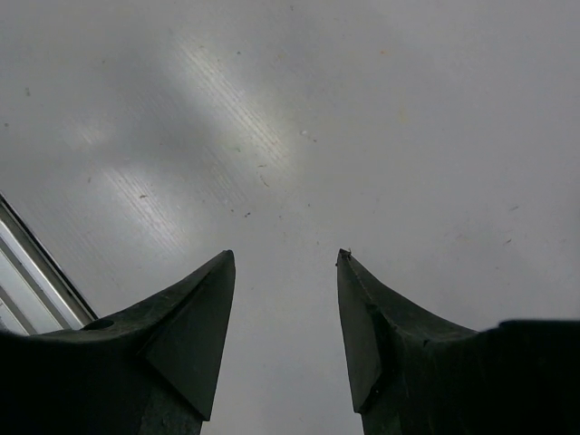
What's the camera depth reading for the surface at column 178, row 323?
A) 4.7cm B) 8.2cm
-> B)
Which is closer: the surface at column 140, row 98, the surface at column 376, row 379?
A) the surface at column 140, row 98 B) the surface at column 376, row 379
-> B)
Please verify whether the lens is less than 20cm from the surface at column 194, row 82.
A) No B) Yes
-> A)
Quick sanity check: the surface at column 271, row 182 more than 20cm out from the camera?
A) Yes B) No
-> A)
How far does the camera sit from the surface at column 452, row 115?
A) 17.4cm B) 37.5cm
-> B)
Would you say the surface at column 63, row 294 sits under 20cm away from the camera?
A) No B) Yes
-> A)
